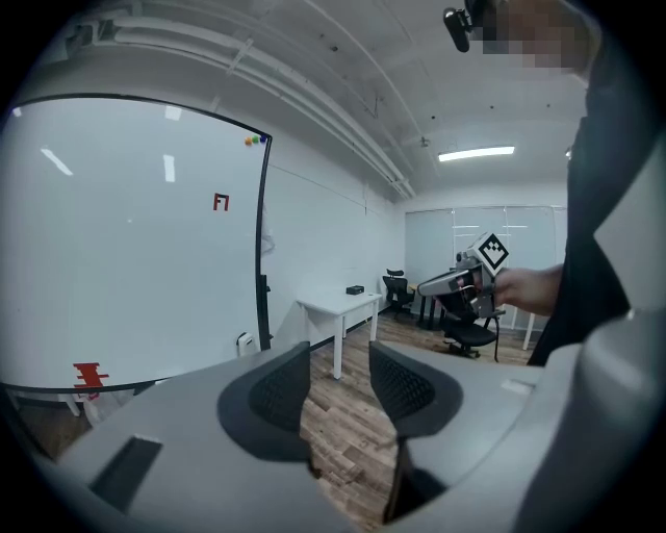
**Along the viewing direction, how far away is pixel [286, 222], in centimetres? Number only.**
162.8

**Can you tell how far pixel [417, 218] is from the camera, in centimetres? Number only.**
340.2

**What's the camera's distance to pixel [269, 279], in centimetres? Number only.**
150.2

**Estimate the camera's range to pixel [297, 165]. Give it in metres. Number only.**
1.665

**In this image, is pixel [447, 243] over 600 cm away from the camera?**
no

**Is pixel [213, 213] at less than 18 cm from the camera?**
no

